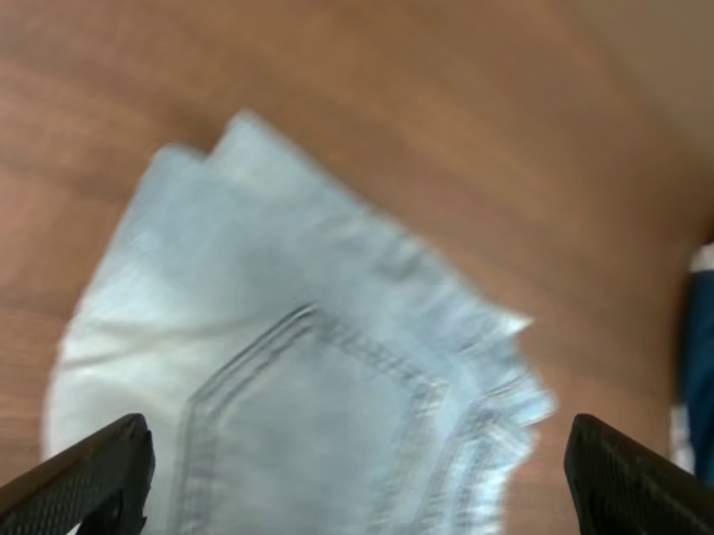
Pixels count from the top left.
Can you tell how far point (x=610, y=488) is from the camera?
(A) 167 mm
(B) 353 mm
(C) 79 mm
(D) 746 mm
C
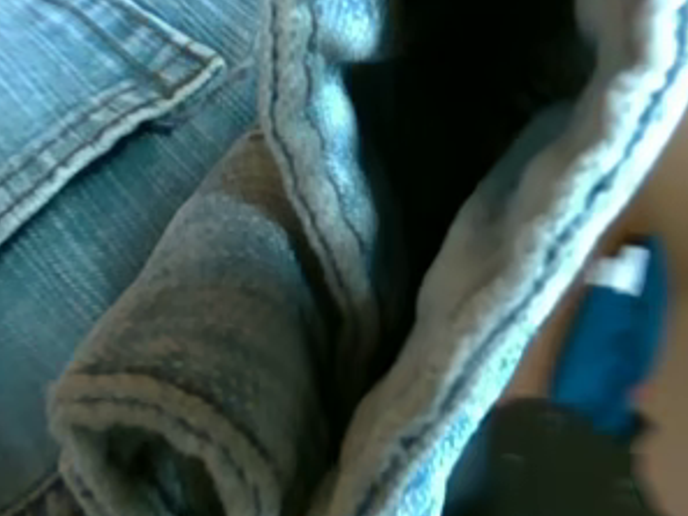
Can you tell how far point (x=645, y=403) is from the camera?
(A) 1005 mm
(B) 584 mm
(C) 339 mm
A
